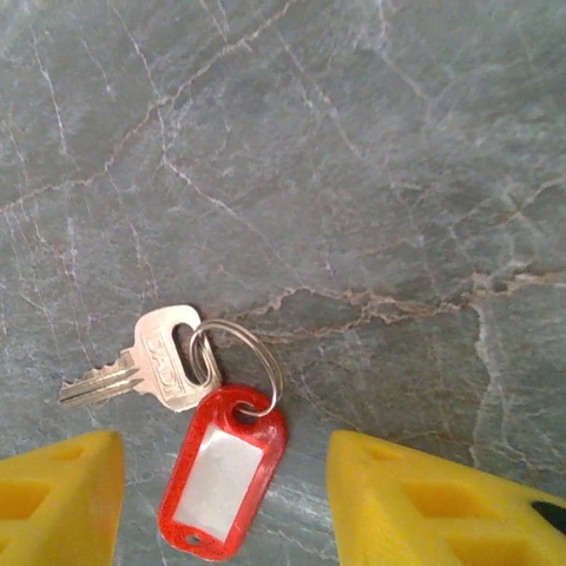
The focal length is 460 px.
[request] Is the small grey key at <146, 368>'s pixel x-coordinate less than half the image width?
[reply] Yes.
[request] With pixel rows counted downward from the top edge, which has the smaller row number, the red tag at <231, 453> or the small grey key at <146, 368>?
[reply] The small grey key.
[request] Compared with the small grey key at <146, 368>, which side edge of the frame is the red tag at <231, 453> farther from, right or left?
[reply] Left.
